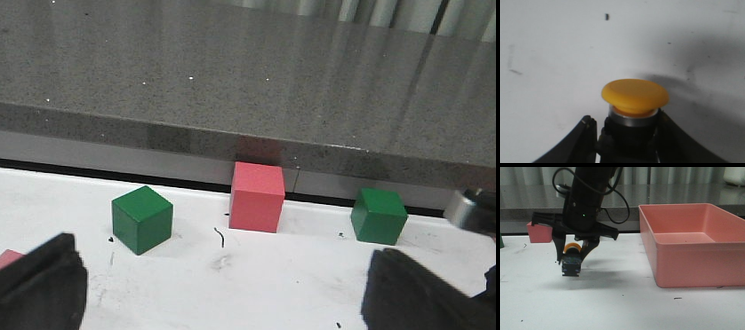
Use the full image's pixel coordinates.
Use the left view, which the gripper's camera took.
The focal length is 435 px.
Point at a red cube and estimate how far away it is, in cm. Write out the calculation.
Position in the image: (256, 195)
Edges: (254, 230), (260, 164)
Size in pixels = √((260 - 254)² + (230 - 164)²) = 66 px
Actual size ≈ 8.1 cm
Depth = focal length · actual size / size in pixels = 435 · 8.1 / 66 = 53.4 cm
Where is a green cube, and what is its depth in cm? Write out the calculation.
Position in the image: (141, 219)
Edges: (129, 192), (156, 246)
Size in pixels = √((156 - 129)² + (246 - 192)²) = 60 px
Actual size ≈ 6.7 cm
Depth = focal length · actual size / size in pixels = 435 · 6.7 / 60 = 48.6 cm
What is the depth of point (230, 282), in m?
0.46
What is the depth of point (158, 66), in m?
0.68
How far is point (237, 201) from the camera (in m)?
0.51
